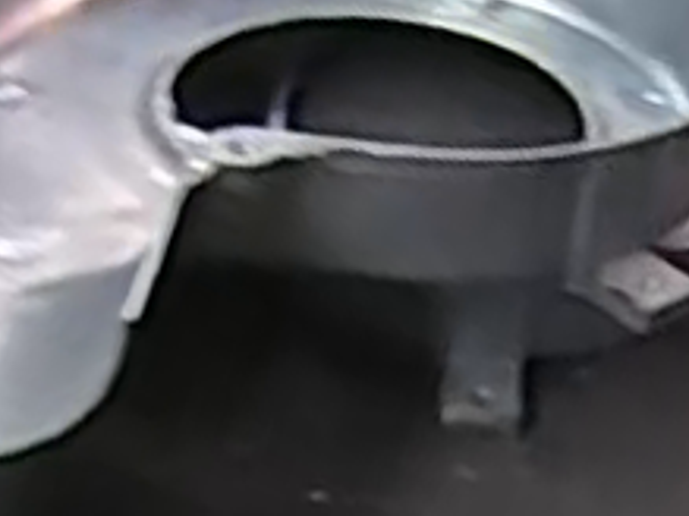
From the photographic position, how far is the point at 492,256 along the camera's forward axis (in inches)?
13.32

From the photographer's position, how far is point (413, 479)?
0.363 m

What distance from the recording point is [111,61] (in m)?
0.403

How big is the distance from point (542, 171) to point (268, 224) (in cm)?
4.6

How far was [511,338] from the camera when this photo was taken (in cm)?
37.7

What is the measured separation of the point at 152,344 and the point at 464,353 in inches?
2.29

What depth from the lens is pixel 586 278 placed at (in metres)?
0.344

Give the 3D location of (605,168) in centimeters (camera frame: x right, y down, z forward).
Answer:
(4.4, -1.5, 33.7)

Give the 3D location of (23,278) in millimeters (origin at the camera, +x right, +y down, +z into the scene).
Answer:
(-52, 3, 333)

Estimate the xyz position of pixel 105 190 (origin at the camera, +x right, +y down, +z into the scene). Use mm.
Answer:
(-42, -12, 359)

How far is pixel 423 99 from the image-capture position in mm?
427

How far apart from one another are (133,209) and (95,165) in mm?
18

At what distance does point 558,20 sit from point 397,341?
3.71 inches

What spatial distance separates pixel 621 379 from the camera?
1.239 feet

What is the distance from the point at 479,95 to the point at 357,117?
0.027m

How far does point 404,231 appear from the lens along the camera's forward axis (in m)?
0.334

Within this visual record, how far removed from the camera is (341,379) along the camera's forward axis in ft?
1.237

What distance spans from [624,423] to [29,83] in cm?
13.0
